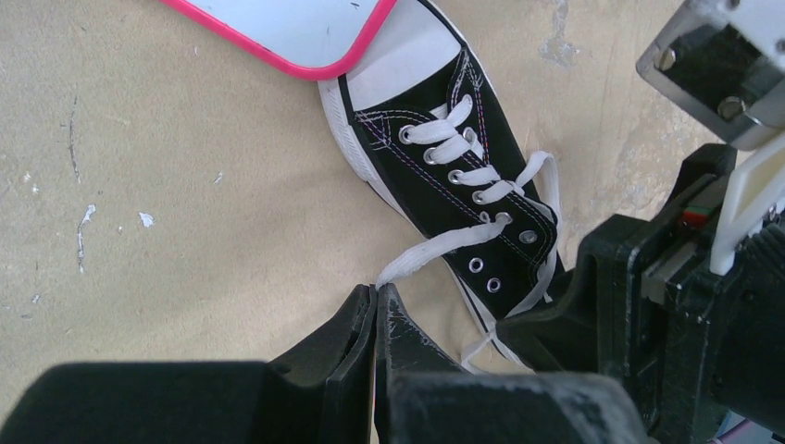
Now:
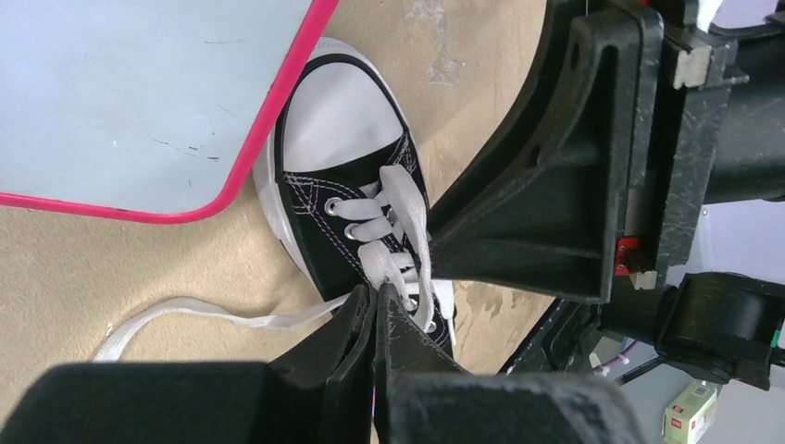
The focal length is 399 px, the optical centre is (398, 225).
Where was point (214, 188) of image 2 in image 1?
[346, 42]
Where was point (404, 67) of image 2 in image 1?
[520, 37]
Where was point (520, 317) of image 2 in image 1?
hidden
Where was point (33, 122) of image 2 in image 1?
out of view
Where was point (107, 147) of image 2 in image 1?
out of view
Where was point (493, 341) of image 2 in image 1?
hidden
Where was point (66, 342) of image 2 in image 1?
[184, 174]
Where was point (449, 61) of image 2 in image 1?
[564, 44]
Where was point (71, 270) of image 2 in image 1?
[208, 114]
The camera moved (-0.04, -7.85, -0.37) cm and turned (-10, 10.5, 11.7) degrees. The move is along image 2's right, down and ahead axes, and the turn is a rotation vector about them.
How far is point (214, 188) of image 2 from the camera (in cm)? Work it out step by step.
Match in image 1: (346, 42)
Lens distortion: small
Without the rotation = (346, 42) rotated by (10, -10.5, -11.7) degrees = (209, -38)
Parallax in y = -38 - 188 = -226 px
Pixels from centre = -38 - 225 = -263 px
Depth = (focal length * move down - pixels from centre * move ahead) / parallax = (399 * (-7.85) - (-263) * (-0.37)) / (-226) = (-3132.15 - 97.31) / (-226) = -3229.46 / (-226) = 14.3 cm
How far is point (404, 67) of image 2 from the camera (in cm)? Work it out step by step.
Match in image 1: (520, 37)
Lens distortion: small
Without the rotation = (520, 37) rotated by (10, -10.5, -11.7) degrees = (402, -64)
Parallax in y = -64 - 67 = -131 px
Pixels from centre = -64 - 225 = -289 px
Depth = (focal length * move down - pixels from centre * move ahead) / parallax = (399 * (-7.85) - (-289) * (-0.37)) / (-131) = (-3132.15 - 106.93) / (-131) = -3239.08 / (-131) = 24.7 cm
